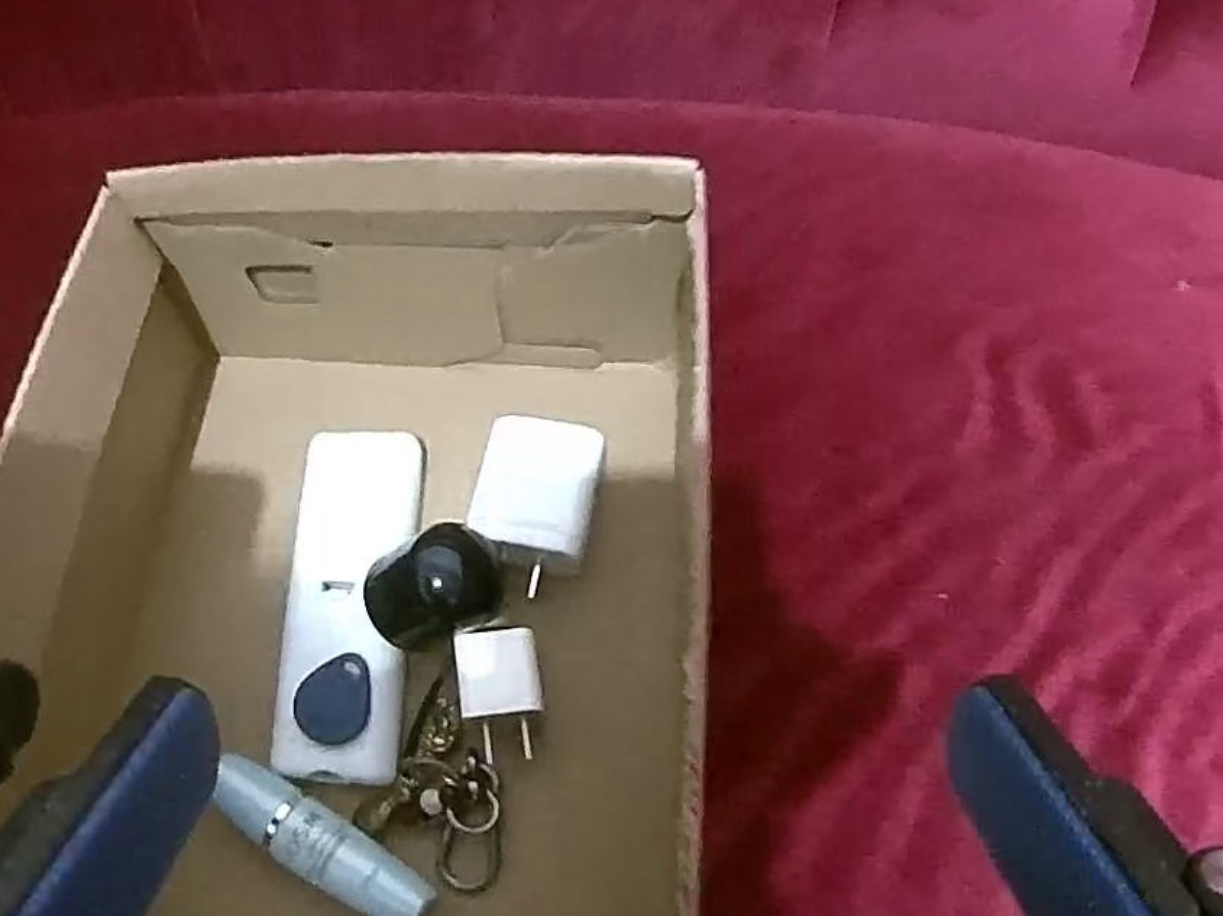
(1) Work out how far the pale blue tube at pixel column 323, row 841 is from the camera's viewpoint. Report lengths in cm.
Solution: 25.7 cm.
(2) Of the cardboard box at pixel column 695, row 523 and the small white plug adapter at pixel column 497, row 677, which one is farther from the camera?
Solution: The small white plug adapter.
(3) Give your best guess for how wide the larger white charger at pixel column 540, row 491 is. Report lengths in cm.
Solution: 4.2 cm.
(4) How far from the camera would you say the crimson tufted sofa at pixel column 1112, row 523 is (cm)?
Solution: 32.4 cm.
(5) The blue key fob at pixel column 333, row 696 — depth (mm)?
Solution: 285 mm.
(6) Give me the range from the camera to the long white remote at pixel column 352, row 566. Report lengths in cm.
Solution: 31.0 cm.
